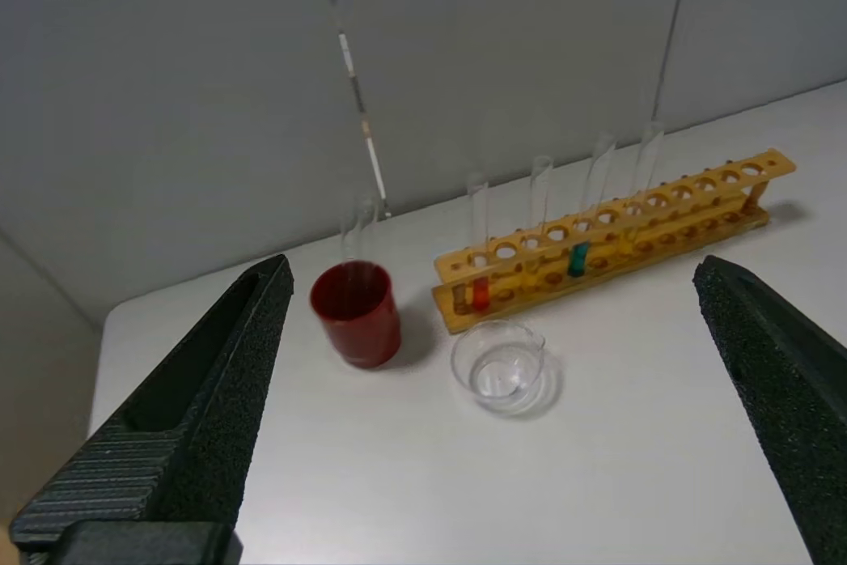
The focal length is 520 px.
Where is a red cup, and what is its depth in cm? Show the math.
Location: (350, 294)
Edges: (337, 265), (385, 361)
Apparent size = sqrt((385 - 337)**2 + (361 - 265)**2) = 107 px
Physical size ~ 11.0 cm
Distance = focal length * physical size / apparent size = 520 * 11.0 / 107 = 53.5 cm
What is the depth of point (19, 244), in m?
0.575
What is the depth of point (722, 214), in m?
0.612
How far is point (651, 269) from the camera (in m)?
0.589
